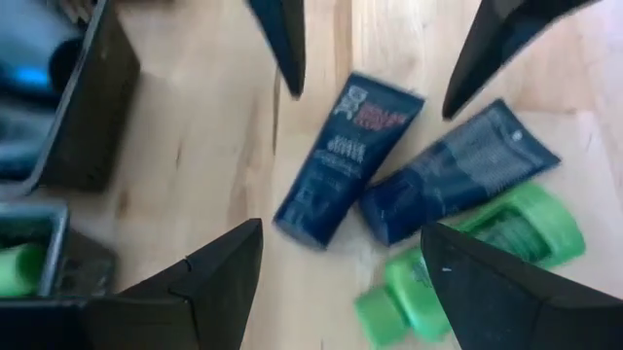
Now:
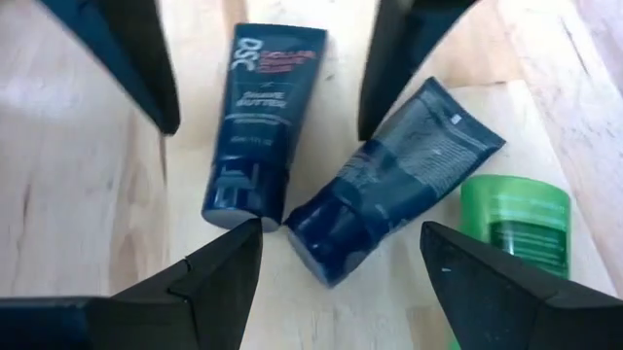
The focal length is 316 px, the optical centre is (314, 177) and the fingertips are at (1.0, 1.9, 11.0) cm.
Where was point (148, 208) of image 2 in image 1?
[260, 171]
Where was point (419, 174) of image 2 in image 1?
[473, 175]
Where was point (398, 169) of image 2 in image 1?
[457, 168]
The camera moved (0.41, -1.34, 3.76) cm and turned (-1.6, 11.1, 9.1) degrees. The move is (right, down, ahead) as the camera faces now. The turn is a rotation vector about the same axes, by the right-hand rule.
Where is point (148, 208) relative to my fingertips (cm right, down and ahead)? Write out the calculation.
Same point in image 1: (260, 171)
Lens distortion: small
With the camera's turn undone = (260, 171) rotated by (1.6, -11.1, -9.1) degrees = (193, 176)
Disparity in x = 193 − 148 = 45 px
Pixels from centre = 193 − 314 = -121 px
Depth = (focal length × move right − pixels from centre × move ahead) / disparity = (316 × 0.41 − (-121) × 3.76) / 45 = (129.56 − (-454.96)) / 45 = 584.52 / 45 = 13.0 cm
Right of the camera = (x − centre x) × depth / focal length = (148 − 314) × 13.0 / 316 = -6.8 cm
Down from the camera = (y − centre y) × depth / focal length = (208 − 177) × 13.0 / 316 = 1.3 cm
From the fingertips = (right, down, depth) − fingertips = (-6.8, 1.3, 13.0) − (1.0, 1.9, 11.0) = (-7.8, -0.6, 2.0) cm
Between the fingers? no
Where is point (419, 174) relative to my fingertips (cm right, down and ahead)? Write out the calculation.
Same point in image 1: (473, 175)
Lens distortion: small
With the camera's turn undone = (473, 175) rotated by (1.6, -11.1, -9.1) degrees = (400, 148)
Disparity in y = 148 − 174 = -26 px
Pixels from centre = 148 − 177 = -29 px
Depth = (focal length × move down − pixels from centre × move ahead) / disparity = (316 × (-1.34) − (-29) × 3.76) / (-26) = (-423.44 − (-109.04)) / (-26) = -314.4 / (-26) = 12.1 cm
Right of the camera = (x − centre x) × depth / focal length = (419 − 314) × 12.1 / 316 = 4.0 cm
Down from the camera = (y − centre y) × depth / focal length = (174 − 177) × 12.1 / 316 = -0.1 cm
From the fingertips = (right, down, depth) − fingertips = (4.0, -0.1, 12.1) − (1.0, 1.9, 11.0) = (3.0, -2.0, 1.1) cm
Between the fingers? no
